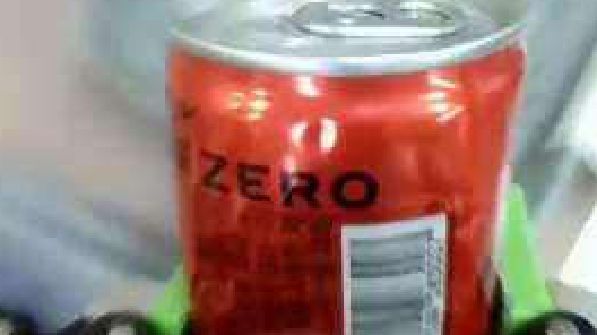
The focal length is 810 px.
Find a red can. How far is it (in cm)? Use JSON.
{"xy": [347, 87], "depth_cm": 10.2}
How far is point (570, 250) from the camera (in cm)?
44.0
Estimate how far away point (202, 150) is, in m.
0.112
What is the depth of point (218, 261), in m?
0.113
